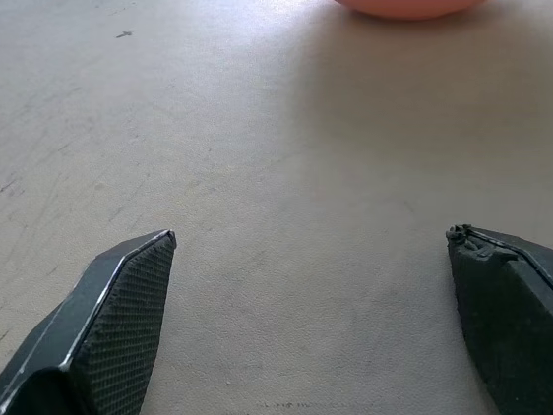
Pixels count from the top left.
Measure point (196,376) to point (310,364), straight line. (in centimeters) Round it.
Close to 3 cm.
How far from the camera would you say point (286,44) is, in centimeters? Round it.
The camera is 18 cm from point (286,44).
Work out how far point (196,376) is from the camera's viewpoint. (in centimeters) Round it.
Somewhere near 9 cm.
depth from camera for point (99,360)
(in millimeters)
Point (99,360) sits about 61 mm away.
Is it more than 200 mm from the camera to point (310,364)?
no
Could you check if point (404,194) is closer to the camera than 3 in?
no
